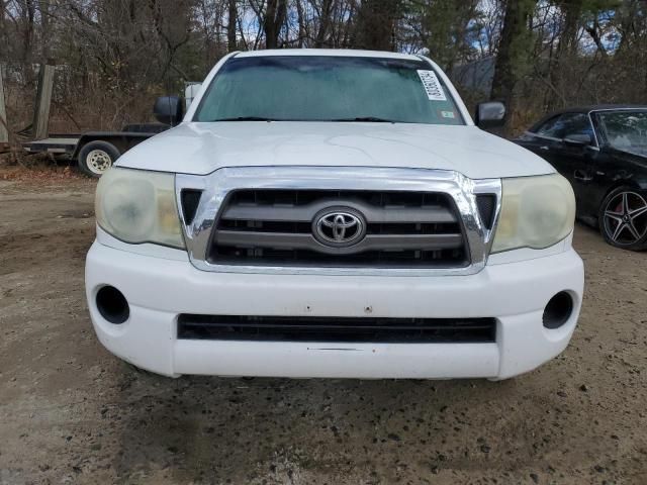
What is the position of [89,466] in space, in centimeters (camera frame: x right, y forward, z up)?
(-93, 219, -89)

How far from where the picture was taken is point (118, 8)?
1550cm

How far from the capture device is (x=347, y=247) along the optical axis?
198 centimetres

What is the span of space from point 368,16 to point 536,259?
16123mm

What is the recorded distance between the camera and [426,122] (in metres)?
3.25

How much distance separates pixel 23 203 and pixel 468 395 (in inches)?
281

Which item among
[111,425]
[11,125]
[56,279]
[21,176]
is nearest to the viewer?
[111,425]

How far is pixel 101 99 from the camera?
1315 centimetres

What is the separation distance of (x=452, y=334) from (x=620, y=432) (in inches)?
42.0

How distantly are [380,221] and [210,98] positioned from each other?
6.33 ft

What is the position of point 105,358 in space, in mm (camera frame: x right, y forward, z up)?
(-1203, 3035, -639)

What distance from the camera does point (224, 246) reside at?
2.01 meters

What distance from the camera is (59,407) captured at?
258 cm

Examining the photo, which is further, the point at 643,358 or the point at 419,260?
the point at 643,358

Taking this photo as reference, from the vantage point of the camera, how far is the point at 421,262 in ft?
6.70

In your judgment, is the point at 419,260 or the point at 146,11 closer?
the point at 419,260

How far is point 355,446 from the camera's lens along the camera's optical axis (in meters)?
2.36

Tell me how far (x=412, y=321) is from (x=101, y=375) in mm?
1757

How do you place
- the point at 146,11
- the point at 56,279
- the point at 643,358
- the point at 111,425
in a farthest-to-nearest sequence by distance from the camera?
the point at 146,11 → the point at 56,279 → the point at 643,358 → the point at 111,425

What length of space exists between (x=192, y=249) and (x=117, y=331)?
18.1 inches

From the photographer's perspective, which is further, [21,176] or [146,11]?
[146,11]

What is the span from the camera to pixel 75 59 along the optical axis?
14.2m

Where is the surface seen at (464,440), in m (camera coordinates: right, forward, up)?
(0.62, 2.42, -0.87)
